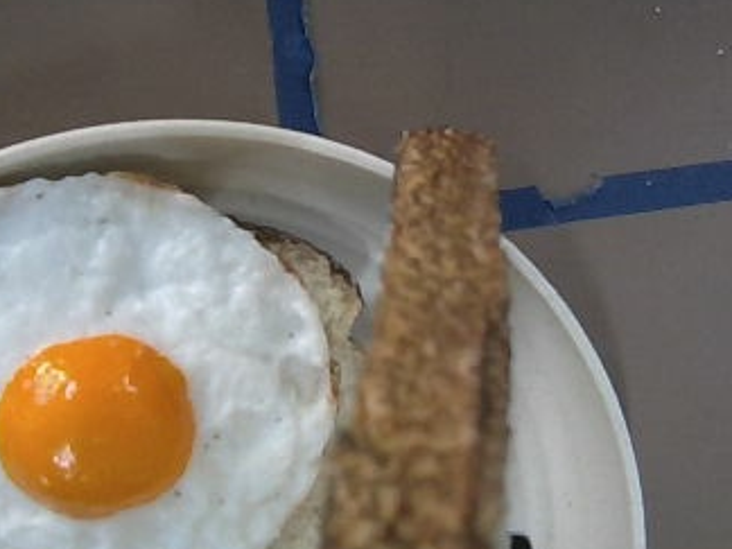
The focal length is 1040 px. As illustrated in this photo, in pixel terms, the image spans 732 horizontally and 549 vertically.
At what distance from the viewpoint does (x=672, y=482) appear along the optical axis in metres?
0.27

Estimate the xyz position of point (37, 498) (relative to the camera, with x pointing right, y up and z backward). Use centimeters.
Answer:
(-6.1, -4.1, -19.8)

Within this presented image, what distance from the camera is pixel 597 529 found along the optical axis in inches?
9.39

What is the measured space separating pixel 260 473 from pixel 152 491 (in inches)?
0.87

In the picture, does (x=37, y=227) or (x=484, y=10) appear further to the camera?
(x=484, y=10)

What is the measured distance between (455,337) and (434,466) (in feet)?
0.07

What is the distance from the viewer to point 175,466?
0.665 ft

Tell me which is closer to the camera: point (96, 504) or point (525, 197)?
point (96, 504)

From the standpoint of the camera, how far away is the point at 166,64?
0.722 ft

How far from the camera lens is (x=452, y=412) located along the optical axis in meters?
0.12

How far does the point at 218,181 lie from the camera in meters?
0.21

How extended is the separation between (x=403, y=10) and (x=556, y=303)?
0.239 ft

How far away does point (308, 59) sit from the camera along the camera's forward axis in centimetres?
22.7

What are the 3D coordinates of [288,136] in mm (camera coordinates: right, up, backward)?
(-15, 27, -200)

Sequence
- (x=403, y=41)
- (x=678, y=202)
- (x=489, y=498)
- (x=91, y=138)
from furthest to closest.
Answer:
(x=678, y=202) → (x=403, y=41) → (x=91, y=138) → (x=489, y=498)

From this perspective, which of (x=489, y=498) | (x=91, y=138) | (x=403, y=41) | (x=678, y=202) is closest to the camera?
(x=489, y=498)

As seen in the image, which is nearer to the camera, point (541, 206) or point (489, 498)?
point (489, 498)

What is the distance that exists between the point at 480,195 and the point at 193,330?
0.07 meters

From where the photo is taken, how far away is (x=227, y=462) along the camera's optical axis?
20.9cm

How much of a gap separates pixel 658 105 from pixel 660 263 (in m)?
0.04

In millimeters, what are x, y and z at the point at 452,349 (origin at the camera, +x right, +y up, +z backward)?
(11, -9, -127)

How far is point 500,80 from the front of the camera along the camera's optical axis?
23.7 centimetres
